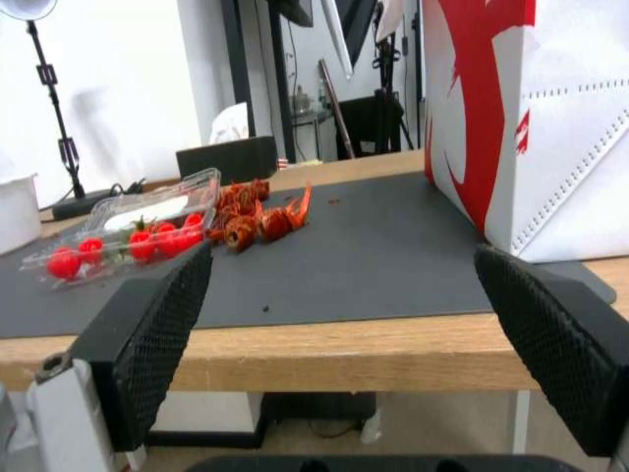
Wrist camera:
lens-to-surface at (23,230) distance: 56.1cm
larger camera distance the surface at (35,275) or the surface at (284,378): the surface at (35,275)
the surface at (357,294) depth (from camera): 25.4cm
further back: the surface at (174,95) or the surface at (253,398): the surface at (253,398)
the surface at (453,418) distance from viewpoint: 115.0cm
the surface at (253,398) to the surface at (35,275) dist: 88.7cm
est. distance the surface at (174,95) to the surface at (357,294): 77.1cm
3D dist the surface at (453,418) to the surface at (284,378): 115.0cm
